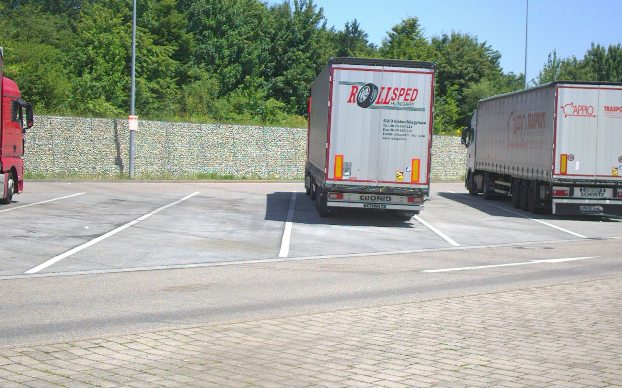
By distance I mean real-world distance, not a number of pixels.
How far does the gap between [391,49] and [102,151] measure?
2869 centimetres

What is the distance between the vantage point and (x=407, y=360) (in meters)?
8.16

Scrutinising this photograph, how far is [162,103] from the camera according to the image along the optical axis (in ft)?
171

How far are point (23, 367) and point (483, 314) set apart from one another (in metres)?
4.85

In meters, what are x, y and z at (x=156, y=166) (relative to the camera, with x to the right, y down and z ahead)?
(-6.77, -1.05, 49.26)

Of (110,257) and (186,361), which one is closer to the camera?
(186,361)

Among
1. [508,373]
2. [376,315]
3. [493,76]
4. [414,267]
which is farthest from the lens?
[493,76]

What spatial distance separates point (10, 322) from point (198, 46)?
151 ft

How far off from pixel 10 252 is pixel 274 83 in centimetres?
4151

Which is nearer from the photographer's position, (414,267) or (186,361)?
(186,361)

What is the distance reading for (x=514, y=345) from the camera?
29.1 ft

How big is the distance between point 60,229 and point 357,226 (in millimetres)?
7345

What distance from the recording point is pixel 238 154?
52.9 m

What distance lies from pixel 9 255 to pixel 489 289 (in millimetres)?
7824

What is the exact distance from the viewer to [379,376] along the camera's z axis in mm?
7579

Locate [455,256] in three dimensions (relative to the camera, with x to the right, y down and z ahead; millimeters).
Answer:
(2579, 1170, 19501)

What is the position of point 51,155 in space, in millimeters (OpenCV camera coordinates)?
(-10571, -1442, 45685)

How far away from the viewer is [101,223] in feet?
80.1

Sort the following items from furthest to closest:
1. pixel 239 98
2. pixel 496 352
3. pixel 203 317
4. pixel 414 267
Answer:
1. pixel 239 98
2. pixel 414 267
3. pixel 203 317
4. pixel 496 352

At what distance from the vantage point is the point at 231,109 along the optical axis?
55814mm

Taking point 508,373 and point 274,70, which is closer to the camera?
point 508,373

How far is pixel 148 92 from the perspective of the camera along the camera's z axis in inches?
2045

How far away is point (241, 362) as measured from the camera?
7945 mm
